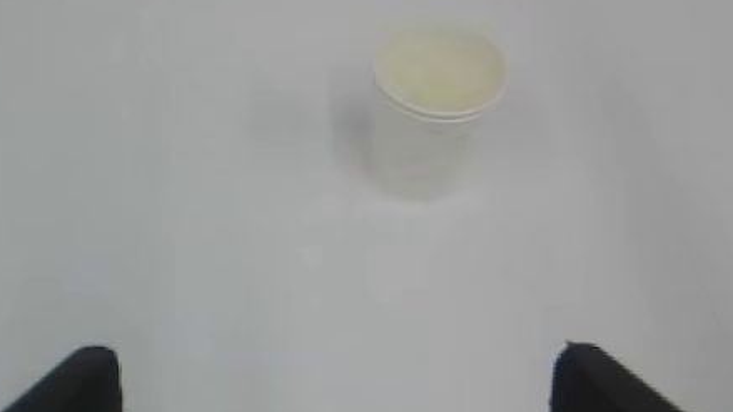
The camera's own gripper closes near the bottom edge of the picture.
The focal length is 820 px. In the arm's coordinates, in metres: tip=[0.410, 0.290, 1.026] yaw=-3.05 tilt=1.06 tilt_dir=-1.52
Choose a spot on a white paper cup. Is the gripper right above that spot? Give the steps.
White paper cup: pixel (439, 75)
Going straight down, the gripper lands: below the picture
Gap right in the picture ≈ 0.077 m
Gap up in the picture ≈ 0.293 m
Picture right, in the arm's axes = (cos(yaw), sin(yaw)) = (cos(-3.05), sin(-3.05)) = (-0.996, -0.091)
Picture up, in the arm's axes = (-sin(yaw), cos(yaw)) = (0.091, -0.996)
Move = gap right · picture right + gap up · picture up = 0.077 · (-0.996, -0.091) + 0.293 · (0.091, -0.996) = (-0.050, -0.299) m
Goal = tip + move = (0.410, 0.290) + (-0.050, -0.299) = (0.360, -0.009) m
Distance to move = √((-0.050)² + (-0.299)²) = 0.303 m
Lined up (within 0.02 m)? 0.303 ≥ 0.02, so no
